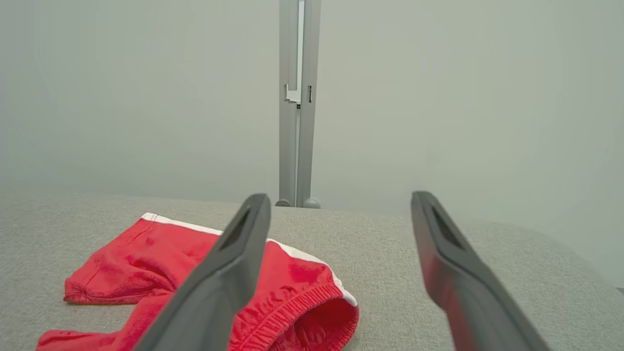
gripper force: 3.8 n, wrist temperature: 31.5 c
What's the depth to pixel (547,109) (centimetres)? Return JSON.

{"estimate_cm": 70.2}

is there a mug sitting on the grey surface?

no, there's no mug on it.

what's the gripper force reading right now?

the gripper force is reading 3.8 n.

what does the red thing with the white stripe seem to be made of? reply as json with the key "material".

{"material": "fabric"}

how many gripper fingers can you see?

two fingers

